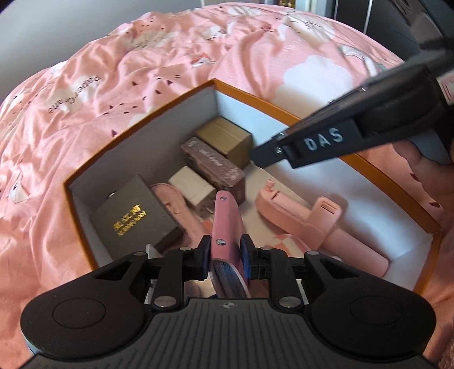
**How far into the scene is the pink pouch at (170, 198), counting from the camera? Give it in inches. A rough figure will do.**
approx. 9 inches

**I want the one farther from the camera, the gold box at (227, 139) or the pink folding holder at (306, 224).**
the gold box

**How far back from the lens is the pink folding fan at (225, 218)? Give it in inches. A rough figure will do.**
approx. 6 inches

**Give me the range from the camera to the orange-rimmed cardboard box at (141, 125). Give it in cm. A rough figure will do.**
approx. 21 centimeters

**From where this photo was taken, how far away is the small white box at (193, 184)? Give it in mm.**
approx. 254 millimeters

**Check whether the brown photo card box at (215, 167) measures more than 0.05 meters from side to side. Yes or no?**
no

